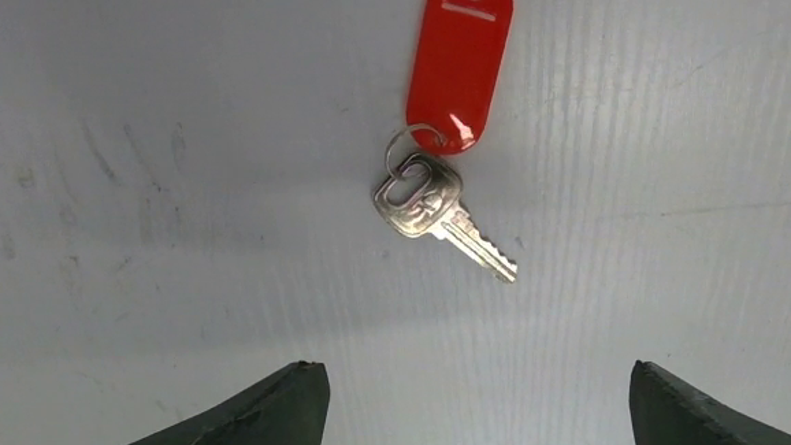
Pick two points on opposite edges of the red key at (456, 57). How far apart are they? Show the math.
Physical span ≈ 2.2 cm
Opposite edges: (418, 50), (500, 66)
Apparent span = √((500 − 418)² + (66 − 50)²) = 84 px
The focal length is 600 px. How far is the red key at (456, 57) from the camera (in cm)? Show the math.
Distance = focal length × physical span / apparent span = 600 × 2.2 / 84 = 15.7 cm
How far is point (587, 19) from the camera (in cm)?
16.1
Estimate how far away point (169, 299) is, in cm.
18.2
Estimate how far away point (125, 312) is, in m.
0.182
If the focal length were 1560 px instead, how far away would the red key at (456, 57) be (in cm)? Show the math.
Distance = focal length × physical span / apparent span = 1560 × 2.2 / 84 = 40.9 cm
